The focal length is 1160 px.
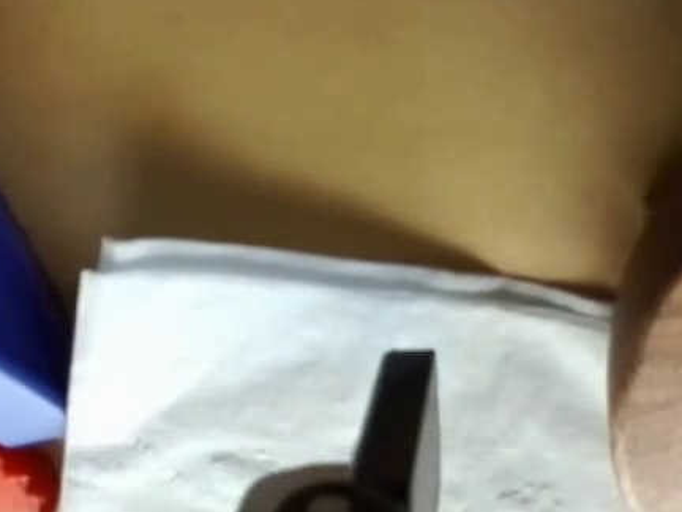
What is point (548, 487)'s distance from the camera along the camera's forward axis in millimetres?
185

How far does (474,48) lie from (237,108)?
0.103 feet

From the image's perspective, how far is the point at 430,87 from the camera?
146 mm

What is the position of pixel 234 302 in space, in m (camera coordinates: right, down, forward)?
(-0.014, 0.006, 0.161)

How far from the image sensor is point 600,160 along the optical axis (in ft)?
0.492

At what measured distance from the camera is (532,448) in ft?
0.590

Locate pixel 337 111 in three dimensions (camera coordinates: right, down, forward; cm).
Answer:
(0.0, -1.8, 15.0)

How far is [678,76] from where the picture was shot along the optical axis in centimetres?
14.1

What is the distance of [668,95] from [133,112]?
6.8 cm

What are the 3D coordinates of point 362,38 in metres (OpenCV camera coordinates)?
(0.003, -0.027, 0.143)

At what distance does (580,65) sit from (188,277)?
0.058m

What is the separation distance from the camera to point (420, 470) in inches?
5.20

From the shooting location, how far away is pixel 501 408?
175 mm

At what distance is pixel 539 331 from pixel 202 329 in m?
0.047

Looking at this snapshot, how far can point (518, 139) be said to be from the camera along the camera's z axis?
0.150 metres

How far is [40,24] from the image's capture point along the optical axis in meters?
0.147

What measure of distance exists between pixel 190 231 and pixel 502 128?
4.6 centimetres

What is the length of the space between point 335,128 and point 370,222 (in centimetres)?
1.6
